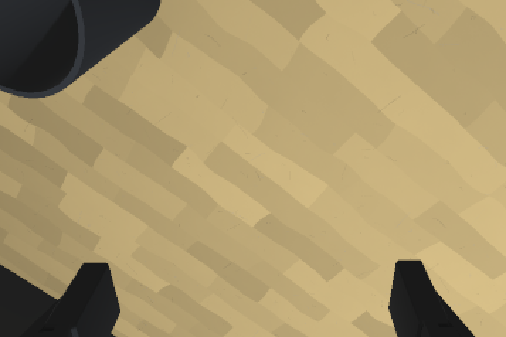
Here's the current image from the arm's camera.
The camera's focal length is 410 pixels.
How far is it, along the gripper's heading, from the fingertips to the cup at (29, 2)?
About 19.2 cm.

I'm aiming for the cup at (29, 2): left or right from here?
Left.

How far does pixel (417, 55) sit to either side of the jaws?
9.0 cm right.

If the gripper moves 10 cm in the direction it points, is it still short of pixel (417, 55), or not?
Yes.

